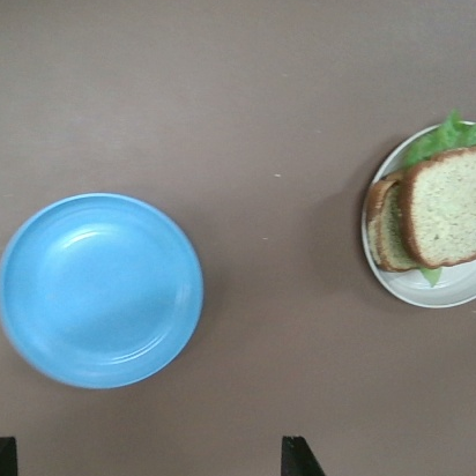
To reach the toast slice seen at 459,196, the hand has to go right.
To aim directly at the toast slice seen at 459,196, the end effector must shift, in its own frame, up.
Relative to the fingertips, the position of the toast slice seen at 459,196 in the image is higher.
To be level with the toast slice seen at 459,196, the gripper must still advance 0.273 metres.
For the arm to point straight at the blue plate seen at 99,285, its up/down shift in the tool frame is 0.027 metres up.
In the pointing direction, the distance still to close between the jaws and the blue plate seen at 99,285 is 0.296 metres.
